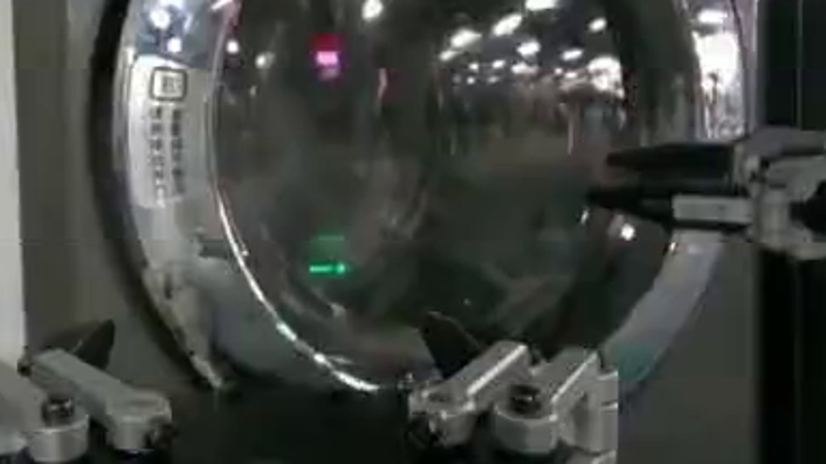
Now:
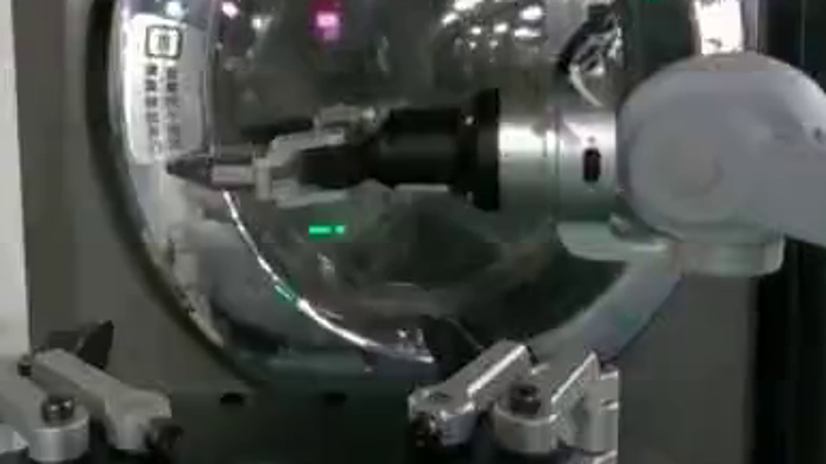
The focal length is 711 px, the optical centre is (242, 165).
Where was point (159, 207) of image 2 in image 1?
[160, 245]
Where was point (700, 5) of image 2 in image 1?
[698, 36]
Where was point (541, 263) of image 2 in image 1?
[550, 299]
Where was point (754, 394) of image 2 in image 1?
[760, 434]
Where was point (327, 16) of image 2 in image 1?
[326, 54]
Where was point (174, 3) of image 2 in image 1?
[178, 44]
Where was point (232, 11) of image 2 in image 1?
[235, 51]
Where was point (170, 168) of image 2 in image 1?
[172, 210]
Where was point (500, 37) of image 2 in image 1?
[499, 73]
